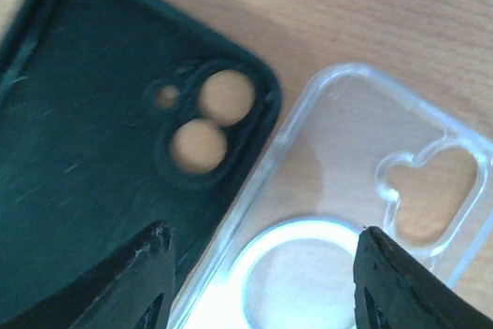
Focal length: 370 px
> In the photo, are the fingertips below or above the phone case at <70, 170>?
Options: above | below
below
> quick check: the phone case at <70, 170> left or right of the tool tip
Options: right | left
left
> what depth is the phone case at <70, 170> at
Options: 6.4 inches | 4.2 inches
4.2 inches
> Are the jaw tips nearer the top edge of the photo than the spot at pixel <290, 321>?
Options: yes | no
yes
